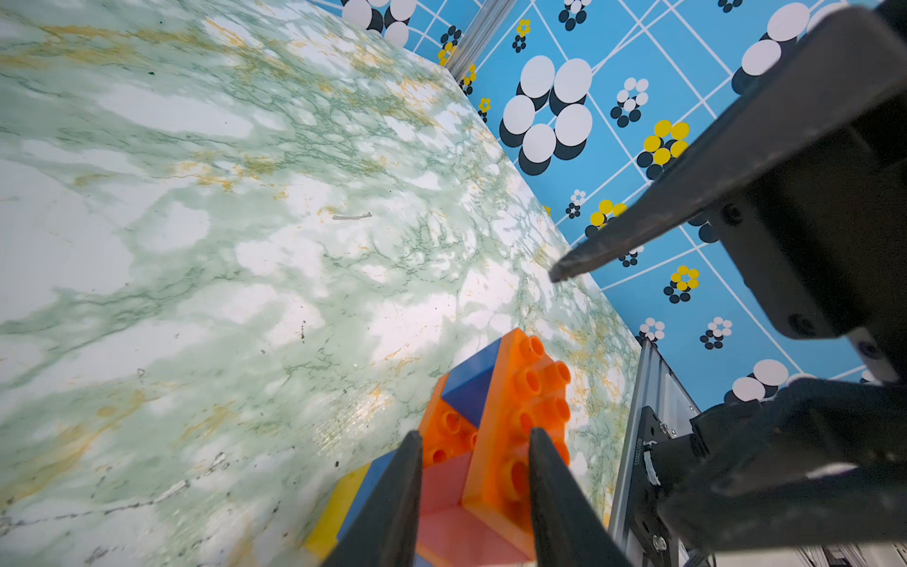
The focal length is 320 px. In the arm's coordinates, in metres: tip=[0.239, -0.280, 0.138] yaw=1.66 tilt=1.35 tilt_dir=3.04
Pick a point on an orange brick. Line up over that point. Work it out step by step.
Orange brick: pixel (527, 392)
Going straight down, the gripper lands at: (468, 445)
Error right in the picture: about 0.016 m
Error up in the picture: about 0.017 m
Picture right, in the arm's axes = (cos(yaw), sin(yaw)) = (cos(1.66), sin(1.66)) = (-0.089, 0.996)
Picture up, in the arm's axes = (-sin(yaw), cos(yaw)) = (-0.996, -0.089)
Move = error right * picture right + error up * picture up = 0.016 * (-0.089, 0.996) + 0.017 * (-0.996, -0.089) = (-0.018, 0.014) m
Goal = tip + move = (0.239, -0.280) + (-0.018, 0.014) = (0.221, -0.266) m
Length of the move = sqrt((-0.018)^2 + 0.014^2) = 0.023 m
Already lined up (within 0.02 m)? 0.023 >= 0.02, so no
